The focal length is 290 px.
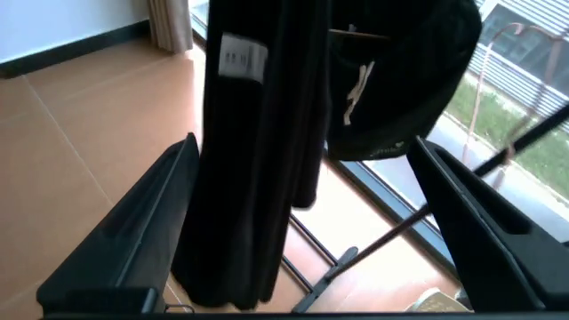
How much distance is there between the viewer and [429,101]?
1.947 ft

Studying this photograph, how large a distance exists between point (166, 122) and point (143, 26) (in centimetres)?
60.5

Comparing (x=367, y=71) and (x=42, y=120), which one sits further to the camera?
(x=42, y=120)

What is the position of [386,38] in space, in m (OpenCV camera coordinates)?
(0.183, -0.217, 0.506)

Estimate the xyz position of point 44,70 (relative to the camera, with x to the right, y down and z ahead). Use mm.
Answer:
(-1230, -469, 1471)

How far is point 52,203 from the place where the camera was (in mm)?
1175

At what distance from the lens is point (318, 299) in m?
1.186

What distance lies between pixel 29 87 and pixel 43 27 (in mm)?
301

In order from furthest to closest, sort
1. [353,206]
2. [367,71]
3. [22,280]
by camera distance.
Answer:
[353,206]
[22,280]
[367,71]

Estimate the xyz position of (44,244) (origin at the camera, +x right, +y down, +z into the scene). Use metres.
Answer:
(-0.915, 0.318, 1.094)

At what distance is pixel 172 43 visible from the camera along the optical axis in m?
1.571

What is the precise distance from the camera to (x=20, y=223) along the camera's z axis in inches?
43.99

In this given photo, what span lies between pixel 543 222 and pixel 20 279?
1.875 m

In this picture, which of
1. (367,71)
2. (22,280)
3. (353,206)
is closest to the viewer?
(367,71)

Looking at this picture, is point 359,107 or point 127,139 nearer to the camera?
point 359,107

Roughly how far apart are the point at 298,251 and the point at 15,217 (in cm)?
114.6

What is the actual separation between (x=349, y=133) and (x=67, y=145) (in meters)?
1.313

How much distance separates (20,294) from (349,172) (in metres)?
1.396

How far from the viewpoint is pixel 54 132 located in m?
1.326

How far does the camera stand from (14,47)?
53.31 inches

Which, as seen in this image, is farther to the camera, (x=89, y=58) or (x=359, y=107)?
(x=89, y=58)

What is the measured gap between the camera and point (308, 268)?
4.080 feet

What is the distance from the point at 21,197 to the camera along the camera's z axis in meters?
1.163
